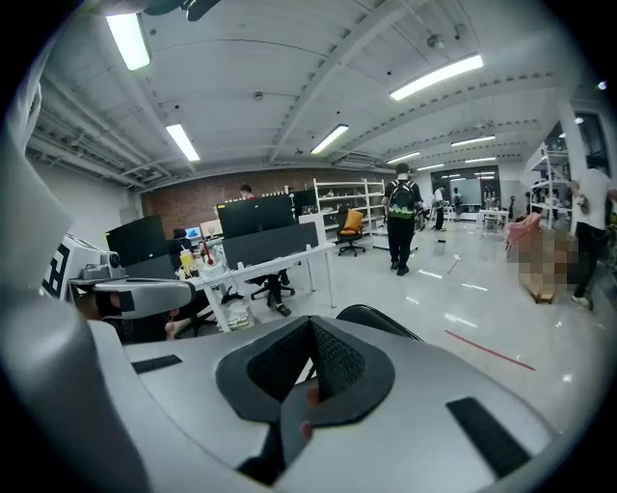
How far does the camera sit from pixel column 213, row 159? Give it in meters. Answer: 2.83 m.
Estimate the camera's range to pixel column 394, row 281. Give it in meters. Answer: 1.90 m.
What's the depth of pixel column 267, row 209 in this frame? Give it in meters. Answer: 1.19 m.
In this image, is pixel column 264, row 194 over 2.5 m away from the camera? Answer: Yes.
